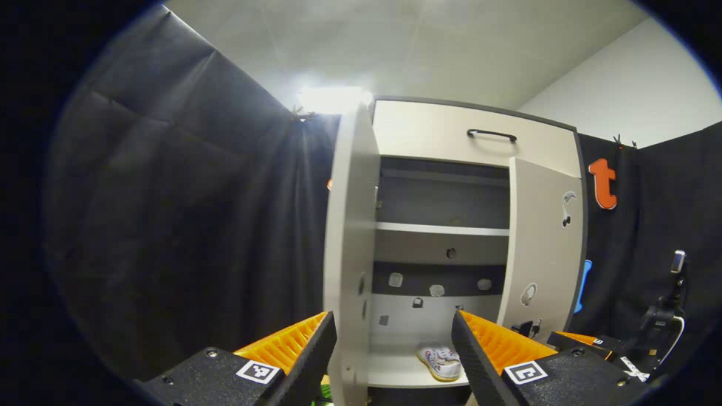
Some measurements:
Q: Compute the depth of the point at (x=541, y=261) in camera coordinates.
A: 318 millimetres
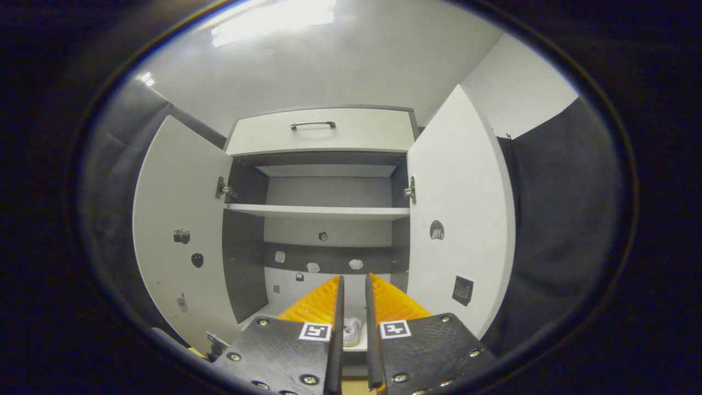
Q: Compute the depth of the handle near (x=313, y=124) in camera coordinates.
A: 383 millimetres
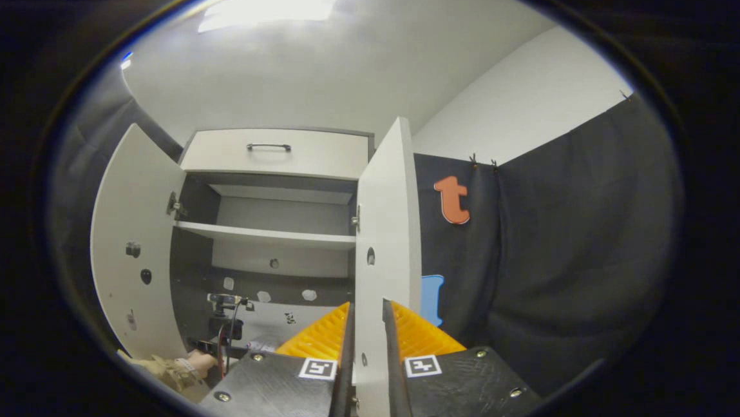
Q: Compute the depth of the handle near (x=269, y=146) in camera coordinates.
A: 445 millimetres
